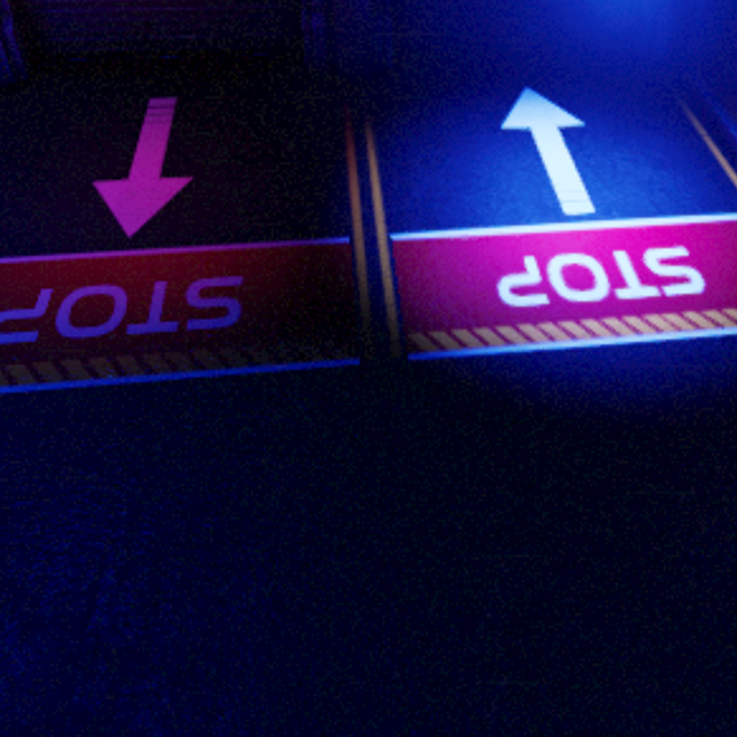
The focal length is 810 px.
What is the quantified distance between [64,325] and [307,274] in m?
2.39

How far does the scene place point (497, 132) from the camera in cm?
1033

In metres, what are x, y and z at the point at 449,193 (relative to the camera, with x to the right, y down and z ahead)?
(0.99, -2.13, 9.50)

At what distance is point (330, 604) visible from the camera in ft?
21.0

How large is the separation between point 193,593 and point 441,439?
2.28 metres

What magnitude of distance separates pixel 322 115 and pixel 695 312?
18.2ft

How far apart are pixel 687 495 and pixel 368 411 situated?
2808 mm

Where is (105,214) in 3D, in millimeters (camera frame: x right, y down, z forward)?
(-2952, -1814, 9365)

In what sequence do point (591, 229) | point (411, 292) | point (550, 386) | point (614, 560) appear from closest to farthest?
point (614, 560), point (550, 386), point (411, 292), point (591, 229)

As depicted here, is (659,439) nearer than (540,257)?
Yes

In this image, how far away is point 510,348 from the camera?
791 cm

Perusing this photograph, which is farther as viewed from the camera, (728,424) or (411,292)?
(411,292)

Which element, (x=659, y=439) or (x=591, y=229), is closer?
(x=659, y=439)

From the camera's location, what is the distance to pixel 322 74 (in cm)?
1134

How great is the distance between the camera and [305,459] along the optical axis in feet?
23.6

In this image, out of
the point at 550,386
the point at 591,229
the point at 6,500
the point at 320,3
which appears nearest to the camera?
the point at 6,500

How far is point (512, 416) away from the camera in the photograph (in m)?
7.39

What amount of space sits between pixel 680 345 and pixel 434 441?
106 inches

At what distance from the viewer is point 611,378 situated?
25.0 feet

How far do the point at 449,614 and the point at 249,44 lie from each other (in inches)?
343

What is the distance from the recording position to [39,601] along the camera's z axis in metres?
6.53

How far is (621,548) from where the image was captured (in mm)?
6565

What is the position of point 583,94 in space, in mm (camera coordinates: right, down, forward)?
(3116, -3942, 10936)
